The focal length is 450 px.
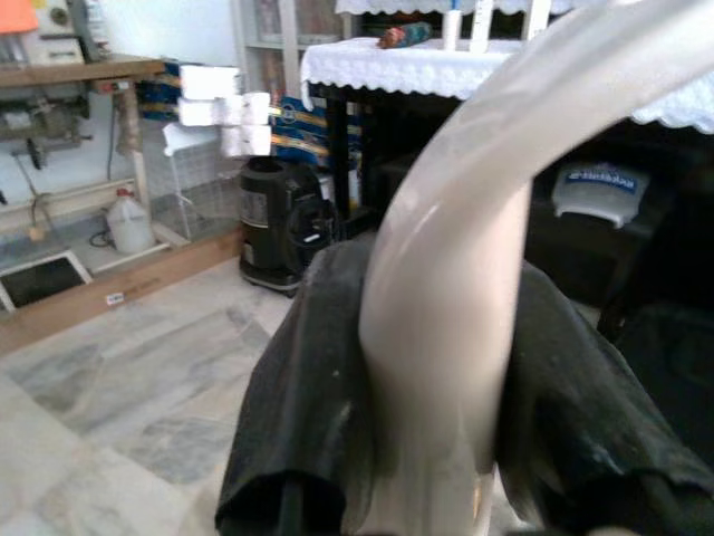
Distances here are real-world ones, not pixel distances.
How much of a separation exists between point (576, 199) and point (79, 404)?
116.9 cm

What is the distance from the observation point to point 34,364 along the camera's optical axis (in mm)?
1139

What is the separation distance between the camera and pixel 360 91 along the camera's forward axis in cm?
120.9

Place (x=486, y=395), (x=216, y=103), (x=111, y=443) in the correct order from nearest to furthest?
(x=486, y=395) → (x=111, y=443) → (x=216, y=103)

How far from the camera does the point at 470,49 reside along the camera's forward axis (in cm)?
103.0

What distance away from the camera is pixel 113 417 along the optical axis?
99.8 cm

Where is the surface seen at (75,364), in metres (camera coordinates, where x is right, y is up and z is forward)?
(-0.705, -0.265, 1.137)

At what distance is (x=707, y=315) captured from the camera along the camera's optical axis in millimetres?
939

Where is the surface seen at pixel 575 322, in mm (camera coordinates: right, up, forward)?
(32, -9, 66)

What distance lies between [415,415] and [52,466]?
1.113 meters

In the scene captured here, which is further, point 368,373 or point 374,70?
point 374,70

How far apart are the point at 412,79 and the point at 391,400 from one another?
1.128 m

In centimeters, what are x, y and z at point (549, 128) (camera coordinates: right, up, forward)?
(2.8, 1.9, 6.6)

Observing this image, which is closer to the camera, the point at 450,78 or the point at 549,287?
the point at 549,287

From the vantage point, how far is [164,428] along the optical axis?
3.186 feet

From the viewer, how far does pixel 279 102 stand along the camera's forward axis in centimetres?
129.8

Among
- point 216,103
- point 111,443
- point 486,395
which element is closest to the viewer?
point 486,395

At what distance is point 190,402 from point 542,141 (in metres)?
1.099

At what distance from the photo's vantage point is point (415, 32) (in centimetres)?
118.8

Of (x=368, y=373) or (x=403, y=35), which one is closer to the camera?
(x=368, y=373)

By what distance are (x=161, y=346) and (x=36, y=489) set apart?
396 millimetres

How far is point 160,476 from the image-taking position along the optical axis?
2.897ft
